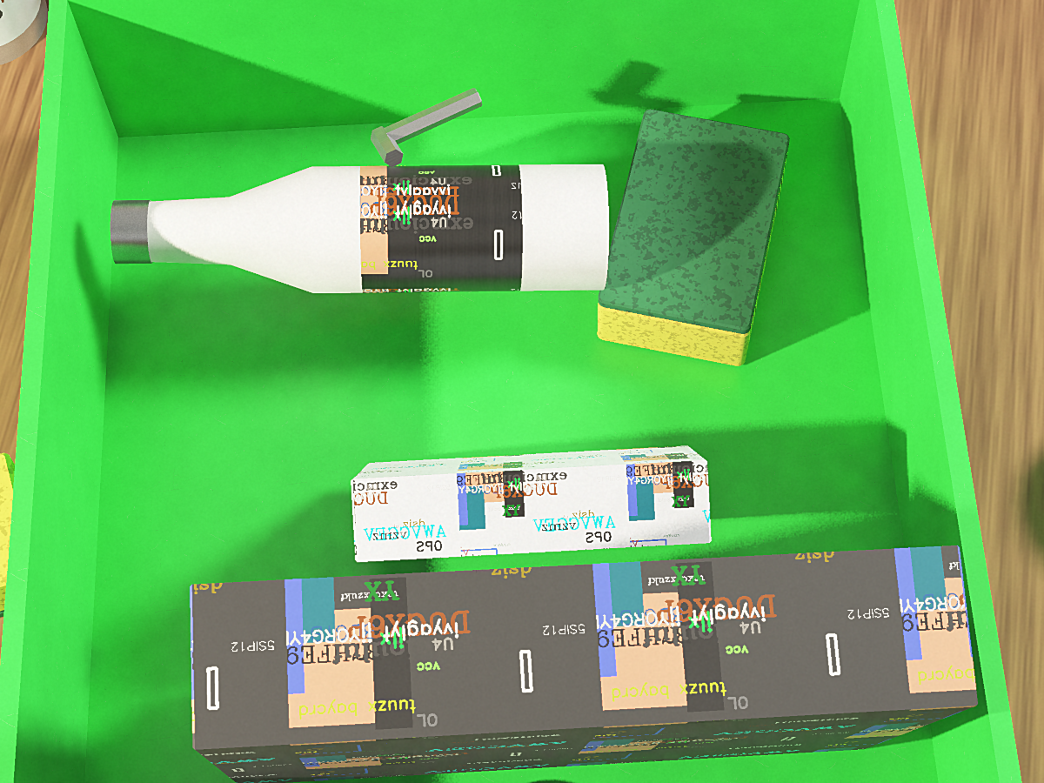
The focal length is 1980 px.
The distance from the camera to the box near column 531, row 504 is 0.850 metres.
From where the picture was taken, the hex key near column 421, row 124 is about 0.939 metres away.
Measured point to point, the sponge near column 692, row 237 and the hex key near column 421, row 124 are 0.143 metres apart.
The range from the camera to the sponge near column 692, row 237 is 0.964 metres.
